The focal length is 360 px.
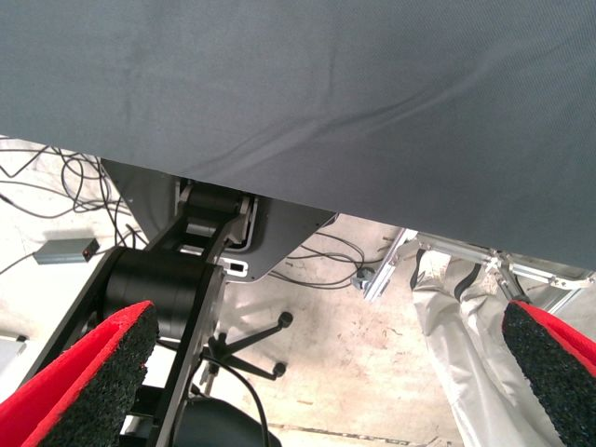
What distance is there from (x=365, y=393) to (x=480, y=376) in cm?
109.8

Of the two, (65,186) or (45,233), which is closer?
(65,186)

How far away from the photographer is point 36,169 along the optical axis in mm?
1238

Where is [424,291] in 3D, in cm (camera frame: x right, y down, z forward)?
(48.3, 23.6, 139.6)

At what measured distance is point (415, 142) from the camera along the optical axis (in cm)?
22.9

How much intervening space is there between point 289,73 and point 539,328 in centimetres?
18.1

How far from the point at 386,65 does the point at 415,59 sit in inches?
0.66

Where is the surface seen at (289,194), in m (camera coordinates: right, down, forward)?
(-0.008, -0.025, 0.254)

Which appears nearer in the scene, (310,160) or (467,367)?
(310,160)

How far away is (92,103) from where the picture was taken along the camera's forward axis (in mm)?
222

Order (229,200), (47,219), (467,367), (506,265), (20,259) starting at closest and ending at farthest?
(229,200)
(467,367)
(506,265)
(47,219)
(20,259)

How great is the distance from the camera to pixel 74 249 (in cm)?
139.2

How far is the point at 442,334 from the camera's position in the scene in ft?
3.926

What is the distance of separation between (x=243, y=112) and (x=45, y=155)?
51.19 inches

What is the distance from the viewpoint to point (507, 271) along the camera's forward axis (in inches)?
50.01

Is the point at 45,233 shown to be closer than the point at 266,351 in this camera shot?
Yes

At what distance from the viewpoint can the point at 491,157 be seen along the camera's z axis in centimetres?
23.2

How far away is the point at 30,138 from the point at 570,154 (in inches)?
13.92

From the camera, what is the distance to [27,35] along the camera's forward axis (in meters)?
0.202

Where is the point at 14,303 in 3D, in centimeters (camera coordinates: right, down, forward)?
(-128.9, 32.8, 159.9)

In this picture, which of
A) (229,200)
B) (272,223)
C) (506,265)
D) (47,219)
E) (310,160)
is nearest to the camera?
(310,160)

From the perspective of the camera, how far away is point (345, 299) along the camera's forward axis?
1592 mm
